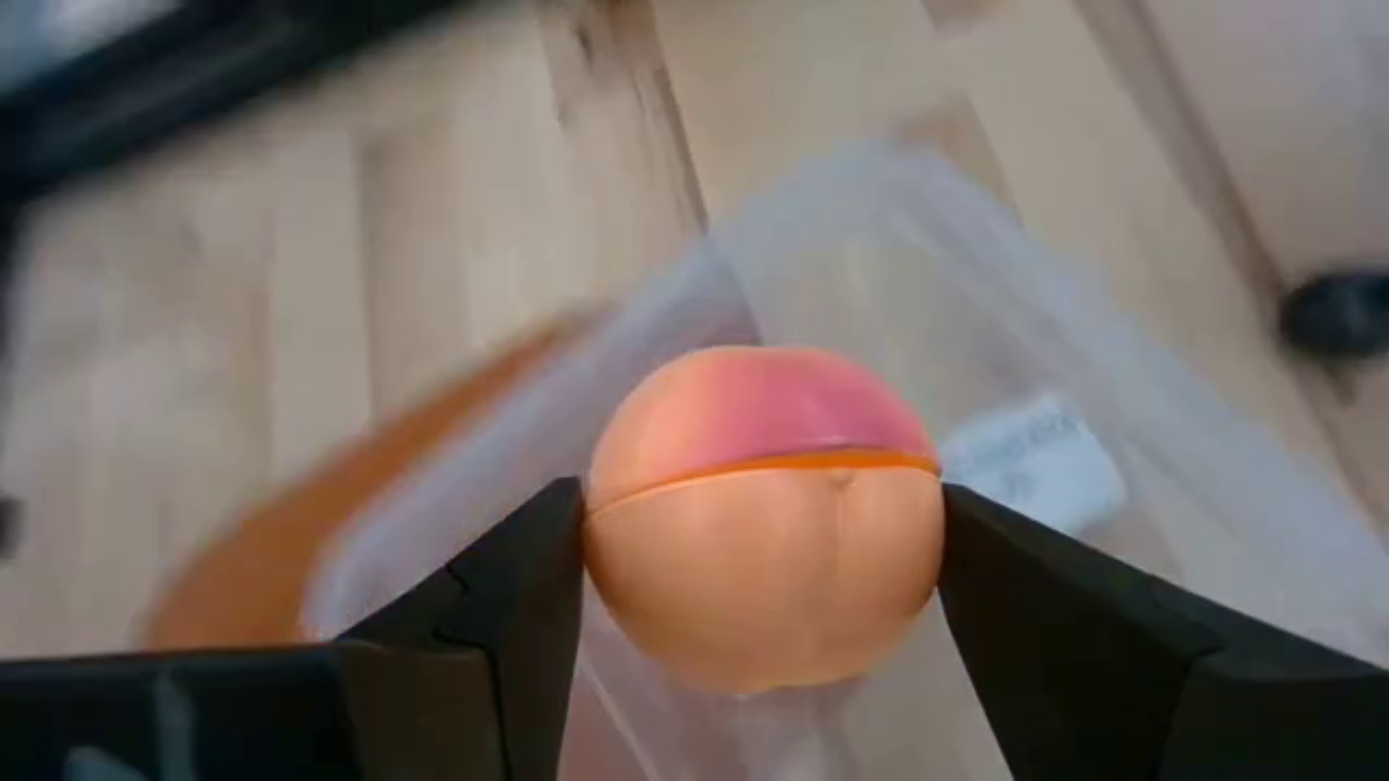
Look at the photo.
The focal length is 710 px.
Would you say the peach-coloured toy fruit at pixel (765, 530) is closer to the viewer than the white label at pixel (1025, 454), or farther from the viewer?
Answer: closer
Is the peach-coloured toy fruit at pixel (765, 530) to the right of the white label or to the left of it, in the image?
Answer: left
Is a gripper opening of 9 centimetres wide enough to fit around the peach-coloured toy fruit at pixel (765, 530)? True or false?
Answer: true
